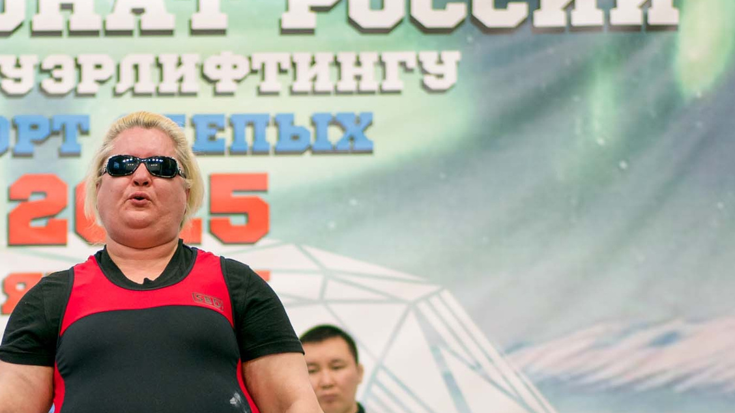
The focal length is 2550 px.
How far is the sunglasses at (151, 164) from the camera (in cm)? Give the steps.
Edges: (103, 166), (181, 168)
Physical span ≈ 14.5 cm
Span in pixels = √((181 − 103)² + (168 − 166)²) = 78 px
Depth = focal length × physical span ÷ span in pixels = 2550 × 14.5 ÷ 78 = 474.0 cm
